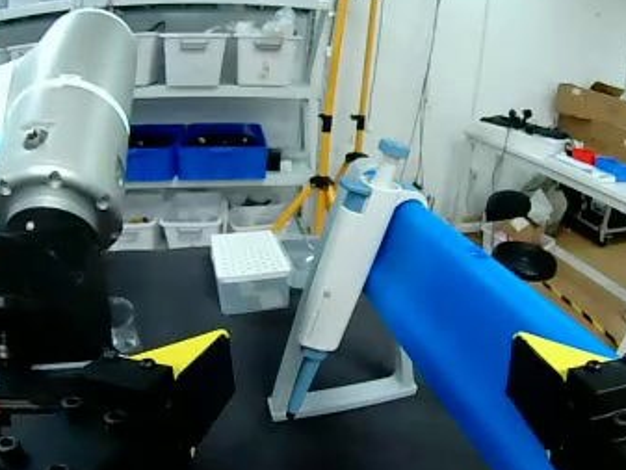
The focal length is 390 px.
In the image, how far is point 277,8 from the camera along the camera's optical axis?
1.834m

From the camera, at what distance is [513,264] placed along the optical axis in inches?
60.72

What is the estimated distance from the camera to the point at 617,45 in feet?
8.514

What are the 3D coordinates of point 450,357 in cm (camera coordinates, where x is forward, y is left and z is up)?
(16.6, -6.1, -5.7)

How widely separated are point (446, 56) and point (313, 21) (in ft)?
3.254

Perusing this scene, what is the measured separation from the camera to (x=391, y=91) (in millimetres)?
2343

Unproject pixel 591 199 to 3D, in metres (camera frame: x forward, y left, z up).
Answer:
(2.605, -2.254, 0.250)

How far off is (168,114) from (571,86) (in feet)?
9.487

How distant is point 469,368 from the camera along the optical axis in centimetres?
15.4

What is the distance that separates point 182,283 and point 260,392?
26.0 cm

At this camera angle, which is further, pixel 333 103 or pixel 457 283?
pixel 333 103

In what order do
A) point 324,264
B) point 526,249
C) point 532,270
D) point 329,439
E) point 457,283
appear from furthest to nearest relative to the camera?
point 526,249
point 532,270
point 329,439
point 324,264
point 457,283

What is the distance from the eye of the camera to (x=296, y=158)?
213.0cm

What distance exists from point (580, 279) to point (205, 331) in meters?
2.455

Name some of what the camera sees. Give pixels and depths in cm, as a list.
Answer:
- pipette (340, 266): 23.4 cm

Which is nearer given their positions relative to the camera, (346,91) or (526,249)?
(526,249)

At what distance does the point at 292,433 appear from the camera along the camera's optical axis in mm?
369

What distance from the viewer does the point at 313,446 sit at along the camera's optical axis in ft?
1.161
